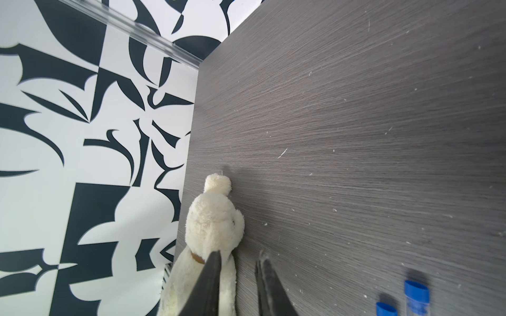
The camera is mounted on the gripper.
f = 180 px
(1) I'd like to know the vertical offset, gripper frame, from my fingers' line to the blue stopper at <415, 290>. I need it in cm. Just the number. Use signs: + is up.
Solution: -7.2
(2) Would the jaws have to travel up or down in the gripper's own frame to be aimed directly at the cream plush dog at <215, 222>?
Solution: down
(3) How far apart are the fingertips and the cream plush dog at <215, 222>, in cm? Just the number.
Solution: 19.3
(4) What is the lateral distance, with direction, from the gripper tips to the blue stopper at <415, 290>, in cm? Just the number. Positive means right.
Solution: 14.5
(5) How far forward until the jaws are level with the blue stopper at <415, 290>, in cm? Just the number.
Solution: 2.6
